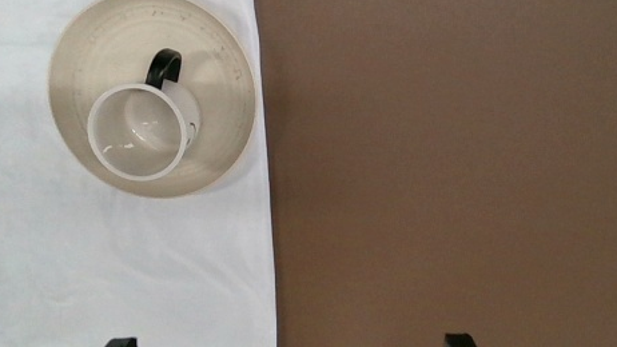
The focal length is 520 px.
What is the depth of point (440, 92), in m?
0.578
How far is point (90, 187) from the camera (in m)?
0.604
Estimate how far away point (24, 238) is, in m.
0.621
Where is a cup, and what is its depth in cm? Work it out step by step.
Location: (143, 127)
Opposite edges: (99, 160), (190, 93)
Span in the image = sqrt((190 - 99)**2 + (160 - 93)**2) = 113 px
True span ~ 11.6 cm
Distance = focal length * true span / span in the image = 520 * 11.6 / 113 = 53.4 cm
